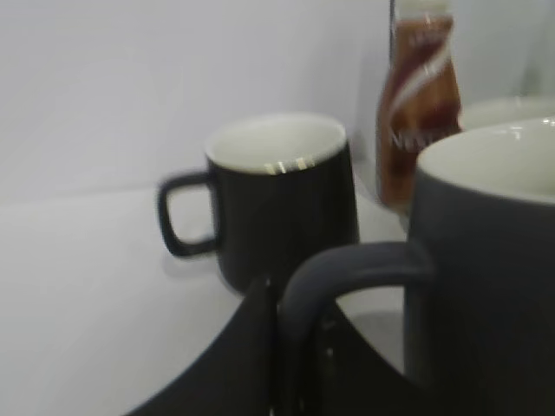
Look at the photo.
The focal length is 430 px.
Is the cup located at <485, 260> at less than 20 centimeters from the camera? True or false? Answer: True.
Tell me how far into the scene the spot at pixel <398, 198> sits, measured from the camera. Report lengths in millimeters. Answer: 311 millimeters.
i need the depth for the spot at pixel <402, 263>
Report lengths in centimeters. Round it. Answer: 9 centimeters.
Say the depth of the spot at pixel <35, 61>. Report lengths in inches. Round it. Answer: 14 inches.
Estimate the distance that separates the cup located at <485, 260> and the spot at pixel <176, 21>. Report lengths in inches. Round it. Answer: 13 inches.
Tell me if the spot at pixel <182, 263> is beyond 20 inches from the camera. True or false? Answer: False.
